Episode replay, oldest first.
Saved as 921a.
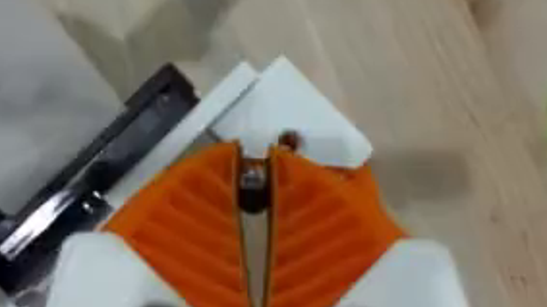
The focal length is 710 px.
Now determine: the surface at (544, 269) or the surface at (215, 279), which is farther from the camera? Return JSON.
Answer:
{"answer": "surface at (544, 269)"}
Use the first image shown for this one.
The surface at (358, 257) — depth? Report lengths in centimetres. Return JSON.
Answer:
{"answer_cm": 13.7}
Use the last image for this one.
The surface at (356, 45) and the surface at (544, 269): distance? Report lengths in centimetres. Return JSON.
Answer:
{"answer_cm": 17.8}
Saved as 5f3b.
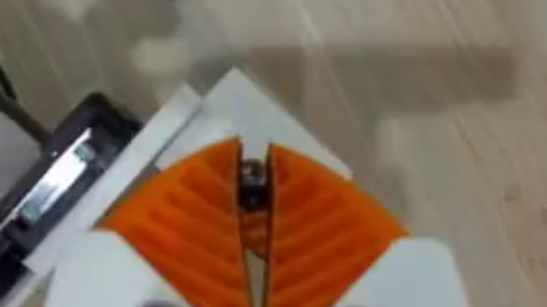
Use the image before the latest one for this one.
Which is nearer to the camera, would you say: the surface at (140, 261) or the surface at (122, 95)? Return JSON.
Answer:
{"answer": "surface at (140, 261)"}
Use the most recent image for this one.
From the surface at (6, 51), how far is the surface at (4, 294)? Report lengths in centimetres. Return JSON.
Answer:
{"answer_cm": 20.1}
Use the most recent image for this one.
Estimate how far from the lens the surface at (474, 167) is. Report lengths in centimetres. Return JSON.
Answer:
{"answer_cm": 39.0}
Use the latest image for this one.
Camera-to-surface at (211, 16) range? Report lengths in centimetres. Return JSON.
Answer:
{"answer_cm": 38.2}
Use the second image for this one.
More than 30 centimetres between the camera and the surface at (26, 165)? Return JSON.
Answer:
{"answer": false}
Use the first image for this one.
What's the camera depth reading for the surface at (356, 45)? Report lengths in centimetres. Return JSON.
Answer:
{"answer_cm": 43.9}
